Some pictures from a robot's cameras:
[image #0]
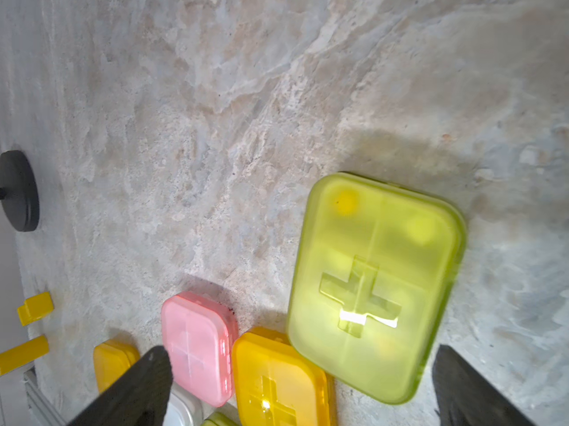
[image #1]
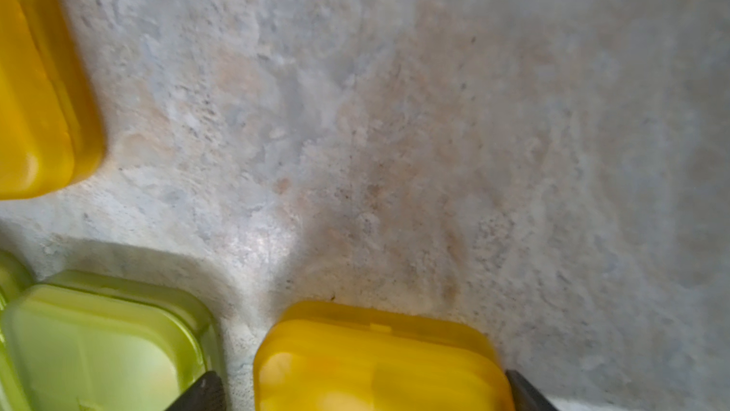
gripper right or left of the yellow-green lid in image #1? Right
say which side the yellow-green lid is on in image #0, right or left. Right
